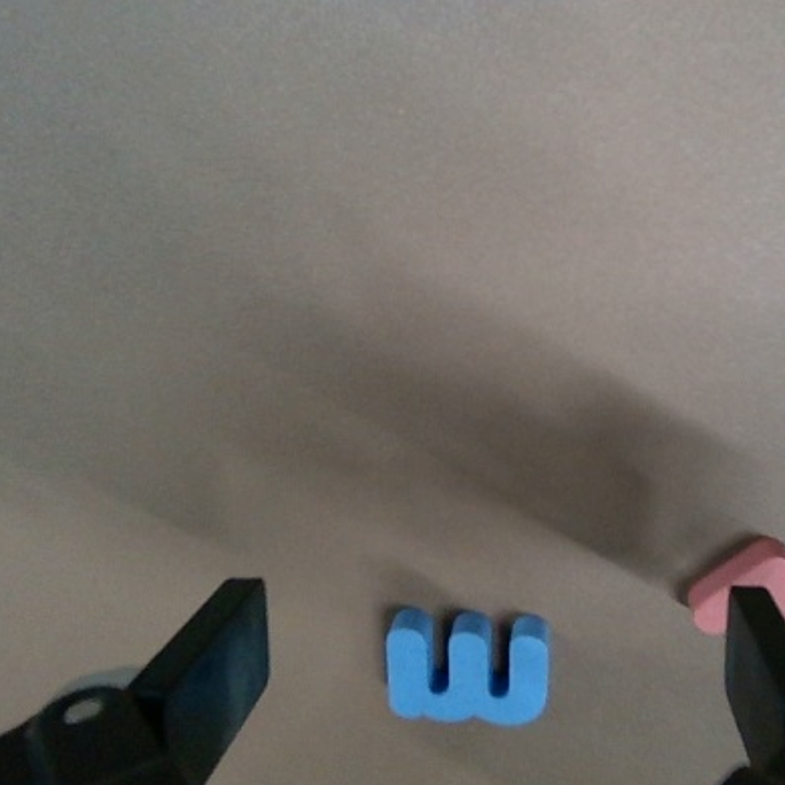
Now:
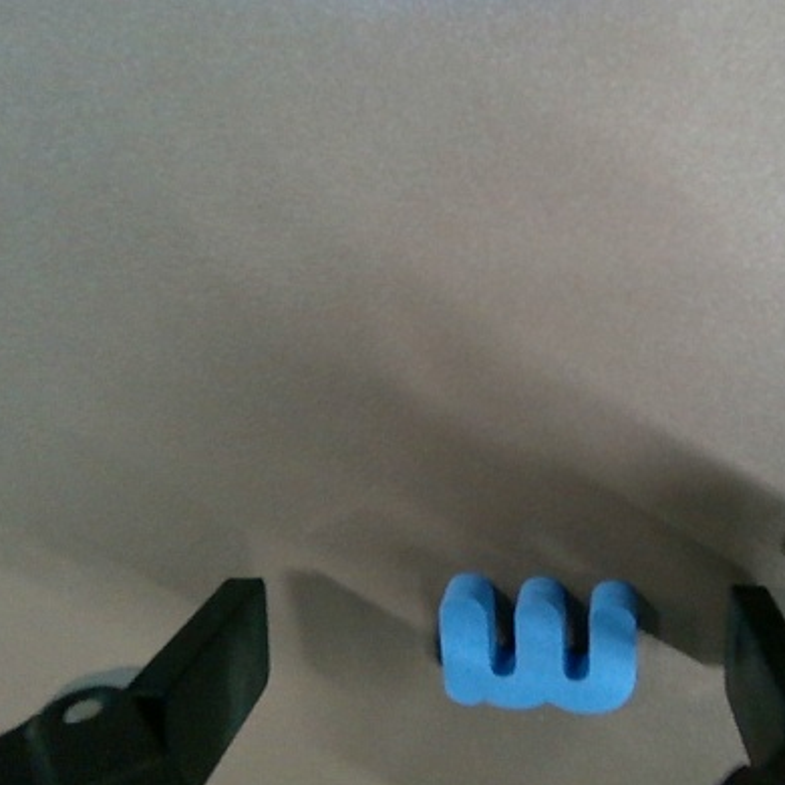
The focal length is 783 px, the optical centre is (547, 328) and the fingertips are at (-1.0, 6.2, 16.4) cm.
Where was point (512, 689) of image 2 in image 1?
[446, 705]
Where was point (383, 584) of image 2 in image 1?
[341, 594]
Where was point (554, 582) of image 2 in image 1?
[483, 614]
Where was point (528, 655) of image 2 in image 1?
[459, 676]
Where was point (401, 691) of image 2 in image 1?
[354, 703]
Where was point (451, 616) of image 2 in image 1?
[397, 643]
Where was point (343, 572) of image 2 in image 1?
[309, 577]
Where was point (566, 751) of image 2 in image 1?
[491, 757]
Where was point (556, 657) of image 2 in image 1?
[483, 677]
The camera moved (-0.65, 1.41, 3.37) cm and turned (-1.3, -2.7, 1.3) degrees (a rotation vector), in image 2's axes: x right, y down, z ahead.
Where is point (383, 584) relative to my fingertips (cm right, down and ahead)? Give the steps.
Match in image 1: (341, 594)
Lens distortion: small
With the camera's turn undone = (341, 594) rotated by (1.3, 2.7, -1.3) degrees = (387, 576)
Disparity in y = 576 - 584 = -8 px, too small to triangulate
Estimated depth ≈ 15.2 cm
Right of the camera = (x - centre x) × depth / focal length = (383 - 547) × 15.2 / 783 = -3.2 cm
Down from the camera = (y - centre y) × depth / focal length = (584 - 328) × 15.2 / 783 = 5.0 cm
From the fingertips = (right, down, depth) - fingertips = (-3.2, 5.0, 15.2) - (-1.0, 6.2, 16.4) = (-2.2, -1.2, -1.2) cm
Between the fingers? maybe
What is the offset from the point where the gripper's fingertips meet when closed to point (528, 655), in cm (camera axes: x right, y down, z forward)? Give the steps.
Match in image 1: (459, 676)
Lens distortion: small
With the camera's turn undone = (459, 676) rotated by (1.3, 2.7, -1.3) degrees = (504, 655)
Disparity in x = 504 - 528 = -24 px
Pixels from centre = 504 - 547 = -43 px
Depth = (focal length × move right - pixels from centre × move ahead) / disparity = (783 × (-0.65) - (-43) × 3.37) / (-24) = (-508.95 - (-144.91)) / (-24) = -364.04 / (-24) = 15.2 cm
Right of the camera = (x - centre x) × depth / focal length = (528 - 547) × 15.2 / 783 = -0.4 cm
Down from the camera = (y - centre y) × depth / focal length = (655 - 328) × 15.2 / 783 = 6.3 cm
From the fingertips = (right, down, depth) - fingertips = (-0.4, 6.3, 15.2) - (-1.0, 6.2, 16.4) = (0.6, 0.1, -1.2) cm
Between the fingers? yes
